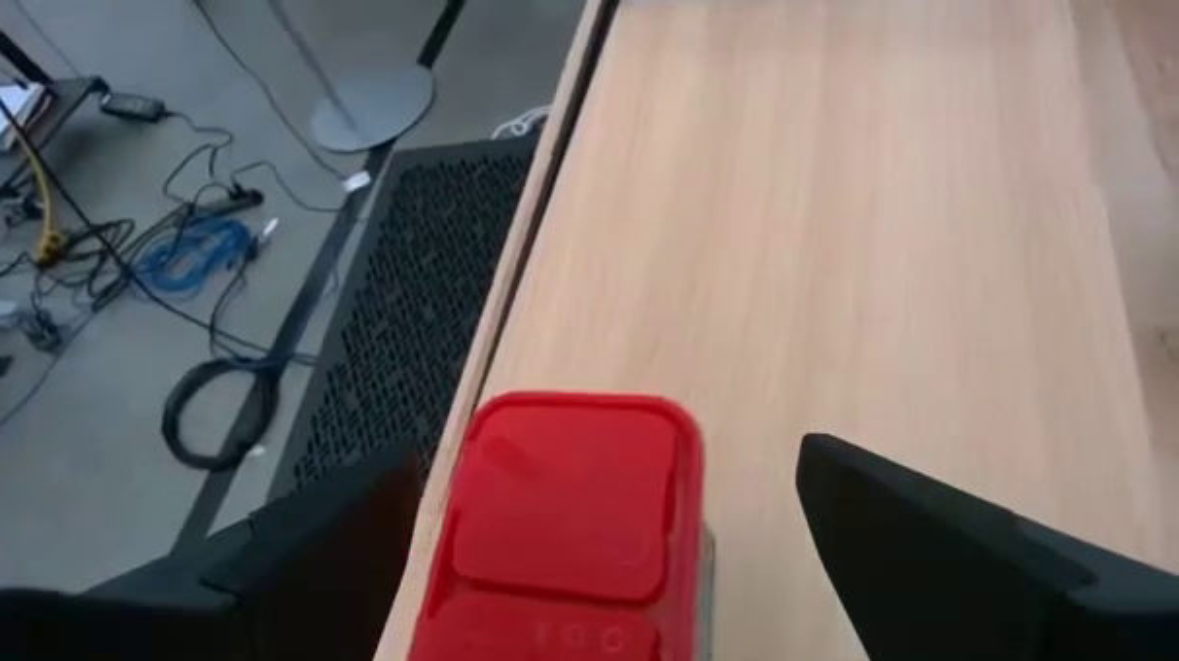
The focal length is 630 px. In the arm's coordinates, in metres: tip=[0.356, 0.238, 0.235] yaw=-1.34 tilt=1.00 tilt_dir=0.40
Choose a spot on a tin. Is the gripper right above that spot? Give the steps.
Tin: at (567, 525)
Spot straight below the gripper: (622, 472)
Gap right in the image ≈ -0.010 m
Gap up in the image ≈ -0.009 m
Image right, in the arm's axes = (cos(yaw), sin(yaw)) = (cos(-1.34), sin(-1.34)) = (0.229, -0.973)
Image up, in the arm's axes = (-sin(yaw), cos(yaw)) = (0.973, 0.229)
Move = gap right × image right + gap up × image up = -0.010 × (0.229, -0.973) + (-0.009) × (0.973, 0.229) = (-0.011, 0.008) m
Target = tip + move = (0.356, 0.238) + (-0.011, 0.008) = (0.345, 0.246) m
Length of the move = √((-0.011)² + 0.008²) = 0.014 m
Lined up (within 0.02 m)? 0.014 < 0.02, so yes
